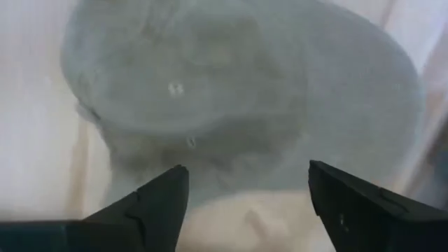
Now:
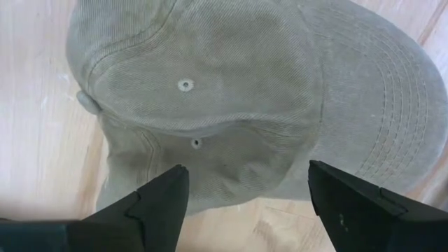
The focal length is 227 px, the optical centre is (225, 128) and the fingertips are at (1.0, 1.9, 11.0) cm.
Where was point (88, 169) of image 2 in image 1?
[75, 169]
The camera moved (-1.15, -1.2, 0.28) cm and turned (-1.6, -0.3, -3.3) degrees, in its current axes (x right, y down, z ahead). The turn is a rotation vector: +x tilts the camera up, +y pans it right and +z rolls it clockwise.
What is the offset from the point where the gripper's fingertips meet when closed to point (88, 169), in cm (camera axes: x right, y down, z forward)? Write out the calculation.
Match in image 1: (75, 169)
Lens distortion: small
Corrected for the turn = (75, 169) rotated by (1.6, 0.3, 3.3) degrees = (75, 154)
Parallax in y = 154 - 169 = -15 px
Pixels from centre = 154 - 128 = 26 px
Depth = (focal length × move down - pixels from centre × move ahead) / parallax = (227 × (-1.2) - 26 × 0.28) / (-15) = (-272.4 - 7.28) / (-15) = -279.68 / (-15) = 18.6 cm
Right of the camera ≈ -11.4 cm
Down from the camera ≈ 3.4 cm
Offset = (right, down, depth) - fingertips = (-11.4, 3.4, 18.6) - (1.0, 1.9, 11.0) = (-12.4, 1.5, 7.6) cm
Would the fingertips close on that exact spot? no
